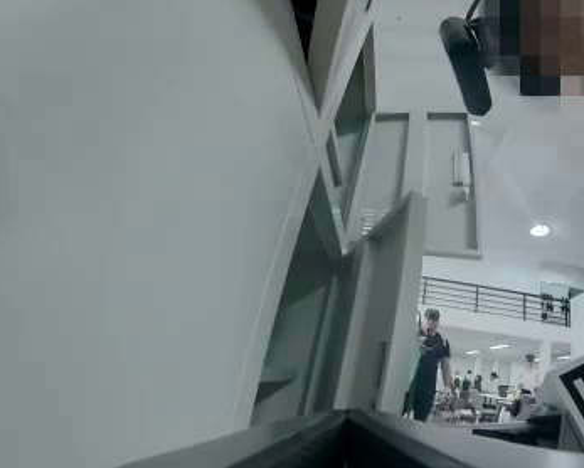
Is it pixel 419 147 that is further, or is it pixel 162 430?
pixel 419 147

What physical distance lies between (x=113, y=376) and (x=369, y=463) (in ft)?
0.323

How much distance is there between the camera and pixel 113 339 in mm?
76

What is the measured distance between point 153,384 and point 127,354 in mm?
22

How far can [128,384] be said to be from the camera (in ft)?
0.262

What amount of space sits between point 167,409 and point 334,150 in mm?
525

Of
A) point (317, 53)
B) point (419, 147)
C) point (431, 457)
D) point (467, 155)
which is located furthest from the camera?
point (419, 147)

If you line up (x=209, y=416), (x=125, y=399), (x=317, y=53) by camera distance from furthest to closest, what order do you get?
(x=317, y=53), (x=209, y=416), (x=125, y=399)

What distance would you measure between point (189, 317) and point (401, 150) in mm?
590

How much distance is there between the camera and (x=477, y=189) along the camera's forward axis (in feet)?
1.408

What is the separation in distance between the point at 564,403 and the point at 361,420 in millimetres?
157

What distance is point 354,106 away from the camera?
656 millimetres

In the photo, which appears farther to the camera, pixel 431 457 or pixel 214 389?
pixel 214 389

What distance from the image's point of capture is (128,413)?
0.077 metres

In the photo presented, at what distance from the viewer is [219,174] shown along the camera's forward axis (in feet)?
0.415

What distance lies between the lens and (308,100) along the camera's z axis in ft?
0.718

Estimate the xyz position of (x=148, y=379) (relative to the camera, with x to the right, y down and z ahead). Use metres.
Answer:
(-0.061, 0.056, 0.089)

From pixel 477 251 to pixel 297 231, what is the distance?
1.110 feet

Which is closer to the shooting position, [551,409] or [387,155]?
[551,409]

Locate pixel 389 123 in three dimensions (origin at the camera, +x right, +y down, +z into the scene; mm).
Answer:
(244, -298, 630)

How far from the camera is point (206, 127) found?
11.4cm

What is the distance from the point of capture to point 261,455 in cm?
5.9

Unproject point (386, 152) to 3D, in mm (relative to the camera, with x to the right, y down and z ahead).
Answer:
(216, -200, 578)
